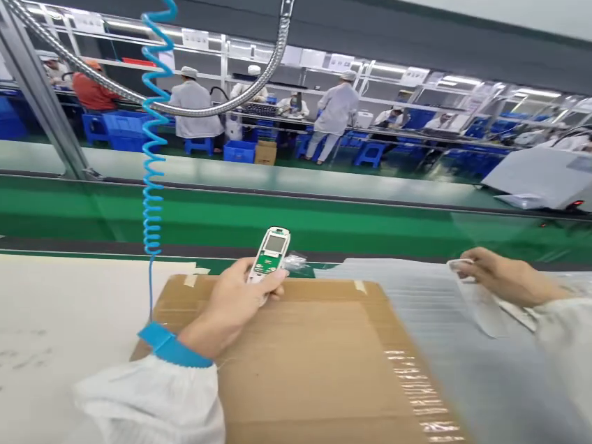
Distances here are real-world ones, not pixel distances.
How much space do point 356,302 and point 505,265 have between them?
0.723ft

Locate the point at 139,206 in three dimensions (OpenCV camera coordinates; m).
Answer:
(-0.578, -0.074, 0.736)

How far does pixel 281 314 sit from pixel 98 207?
0.787 m

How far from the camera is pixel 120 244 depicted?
0.641 m

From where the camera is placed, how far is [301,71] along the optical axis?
326.7 centimetres

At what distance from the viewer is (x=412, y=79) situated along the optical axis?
11.522 ft

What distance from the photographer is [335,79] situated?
319.3 cm

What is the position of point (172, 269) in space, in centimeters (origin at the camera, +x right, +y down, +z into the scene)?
(-21.1, 10.8, 34.9)

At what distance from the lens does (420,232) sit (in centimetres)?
141.7

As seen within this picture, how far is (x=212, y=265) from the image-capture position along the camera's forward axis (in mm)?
377

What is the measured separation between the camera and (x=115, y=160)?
147.2 cm

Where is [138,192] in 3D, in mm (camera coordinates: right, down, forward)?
(-551, -137, 698)

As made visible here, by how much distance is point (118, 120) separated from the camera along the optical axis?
2721 mm

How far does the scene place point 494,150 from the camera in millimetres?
6280
